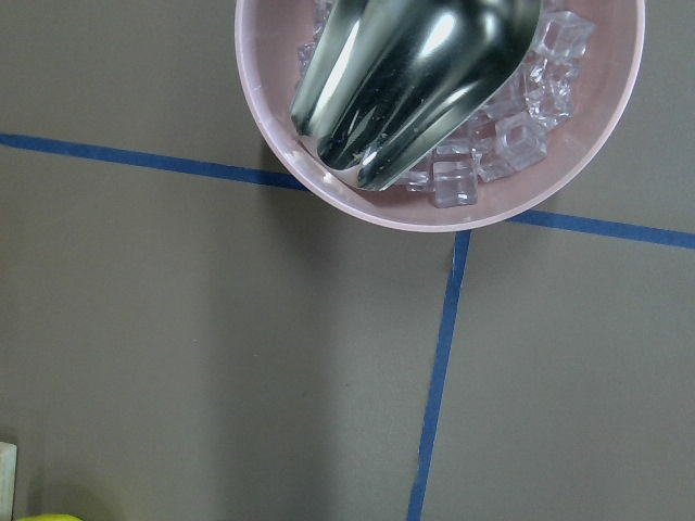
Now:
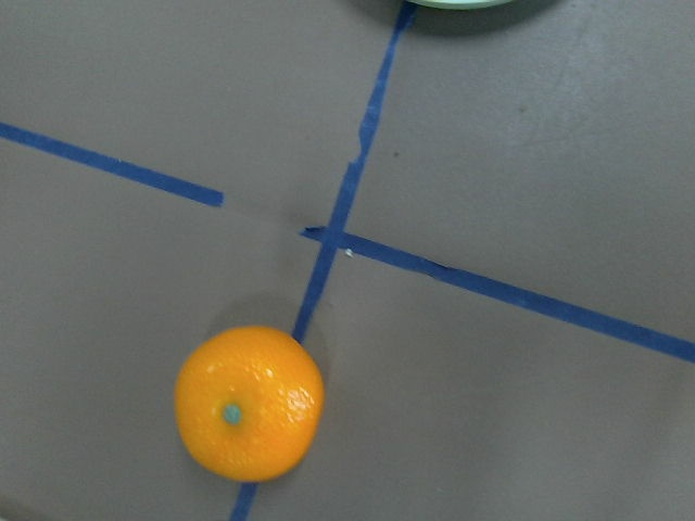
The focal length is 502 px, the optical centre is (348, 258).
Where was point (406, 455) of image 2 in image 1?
[8, 278]
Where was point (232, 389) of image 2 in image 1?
out of view
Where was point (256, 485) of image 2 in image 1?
out of view
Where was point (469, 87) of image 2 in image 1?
out of view
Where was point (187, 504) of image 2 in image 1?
out of view
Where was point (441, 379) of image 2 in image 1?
[20, 219]
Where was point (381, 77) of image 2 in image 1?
out of view
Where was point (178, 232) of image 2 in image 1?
out of view
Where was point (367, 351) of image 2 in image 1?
out of view
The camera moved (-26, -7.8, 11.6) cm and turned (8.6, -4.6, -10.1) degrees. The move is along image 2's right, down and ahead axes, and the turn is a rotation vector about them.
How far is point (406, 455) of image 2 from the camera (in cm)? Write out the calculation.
In image 1: (8, 278)
Lens distortion: small
With the camera's turn undone = (8, 278) rotated by (-8.6, 4.6, 10.1) degrees = (56, 297)
Disparity in x = 56 - 406 = -350 px
Pixels from centre = 56 - 348 = -292 px
Depth = (focal length × move right - pixels from centre × move ahead) / disparity = (502 × (-26) - (-292) × 11.6) / (-350) = (-13052 - (-3387.2)) / (-350) = -9664.8 / (-350) = 27.6 cm
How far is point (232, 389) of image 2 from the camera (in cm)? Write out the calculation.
In image 1: out of view, so can't triangulate
Estimated depth ≈ 23.9 cm
